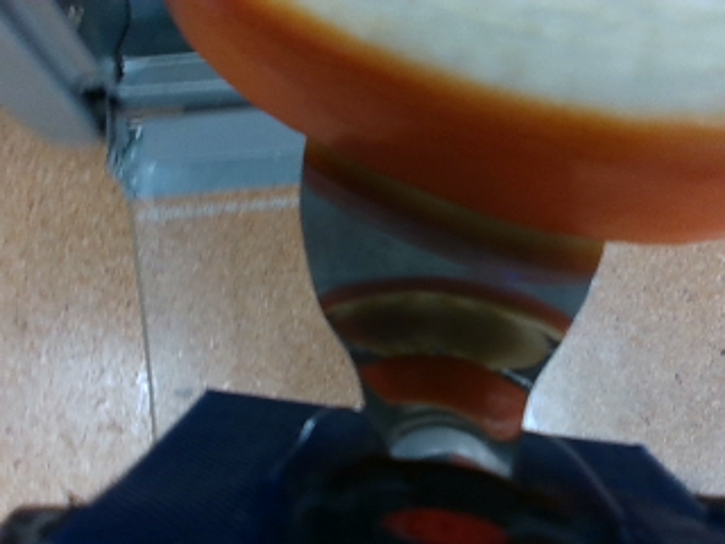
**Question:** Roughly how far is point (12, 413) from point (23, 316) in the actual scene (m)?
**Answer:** 0.037

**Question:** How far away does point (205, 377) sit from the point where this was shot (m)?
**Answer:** 0.269

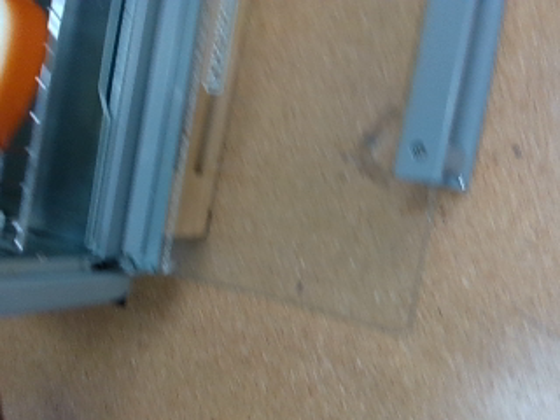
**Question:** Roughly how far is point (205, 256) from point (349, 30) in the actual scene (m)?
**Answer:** 0.179

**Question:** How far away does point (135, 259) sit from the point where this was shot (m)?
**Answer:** 0.318

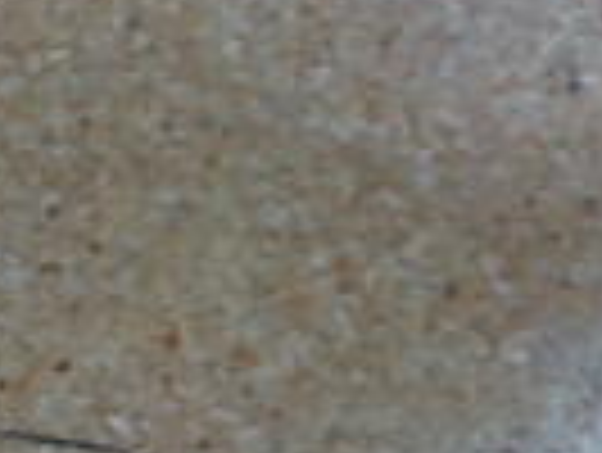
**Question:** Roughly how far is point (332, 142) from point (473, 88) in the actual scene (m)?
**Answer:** 0.015

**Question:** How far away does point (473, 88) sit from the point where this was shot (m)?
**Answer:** 0.136

